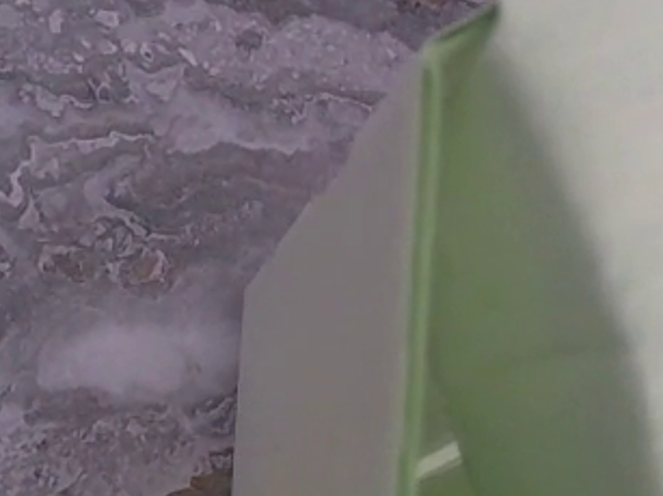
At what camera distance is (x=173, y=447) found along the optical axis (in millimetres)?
133

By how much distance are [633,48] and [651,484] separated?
0.096 ft

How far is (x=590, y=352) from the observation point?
2.22 inches

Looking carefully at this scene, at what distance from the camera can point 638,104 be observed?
57 mm

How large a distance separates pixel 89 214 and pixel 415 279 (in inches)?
3.38

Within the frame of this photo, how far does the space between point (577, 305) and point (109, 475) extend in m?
0.094

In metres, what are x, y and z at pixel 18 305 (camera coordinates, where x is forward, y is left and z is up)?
(0.133, 0.048, -0.009)

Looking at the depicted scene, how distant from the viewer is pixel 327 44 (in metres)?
0.155

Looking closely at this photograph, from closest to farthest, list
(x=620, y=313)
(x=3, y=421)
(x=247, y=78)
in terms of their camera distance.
(x=620, y=313)
(x=3, y=421)
(x=247, y=78)

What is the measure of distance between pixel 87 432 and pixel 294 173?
0.054 metres

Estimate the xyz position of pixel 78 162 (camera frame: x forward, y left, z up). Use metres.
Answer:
(0.140, 0.041, 0.014)

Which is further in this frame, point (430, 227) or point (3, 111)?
point (3, 111)

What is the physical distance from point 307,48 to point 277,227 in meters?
0.034

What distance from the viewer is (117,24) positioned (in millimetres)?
146

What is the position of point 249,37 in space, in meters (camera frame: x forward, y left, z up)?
(0.151, 0.014, 0.037)

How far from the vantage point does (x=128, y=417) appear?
0.133 metres

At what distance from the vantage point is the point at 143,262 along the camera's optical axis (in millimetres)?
138

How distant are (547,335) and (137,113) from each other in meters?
0.101

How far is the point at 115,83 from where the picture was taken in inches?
5.67

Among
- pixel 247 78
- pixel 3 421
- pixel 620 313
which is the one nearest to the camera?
pixel 620 313

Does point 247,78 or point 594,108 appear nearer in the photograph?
point 594,108

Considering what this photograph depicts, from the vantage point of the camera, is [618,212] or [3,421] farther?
[3,421]

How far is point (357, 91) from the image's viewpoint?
6.07 inches
